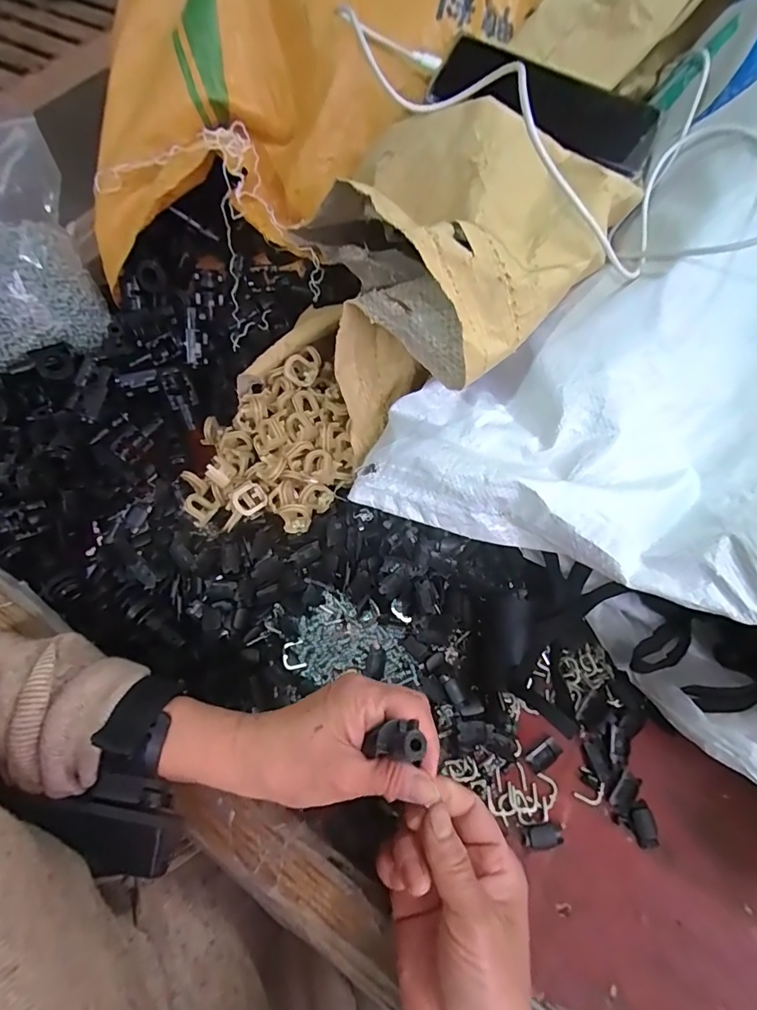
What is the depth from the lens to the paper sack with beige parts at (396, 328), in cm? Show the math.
Edge pixels: (556, 142), (188, 513)
Real size across the line of sight: about 39.8 cm
Apparent size = sqrt((556 - 188)^2 + (513 - 142)^2) = 523 px
Focal length: about 480 px
Depth = focal length * real size / apparent size = 480 * 39.8 / 523 = 36.5 cm
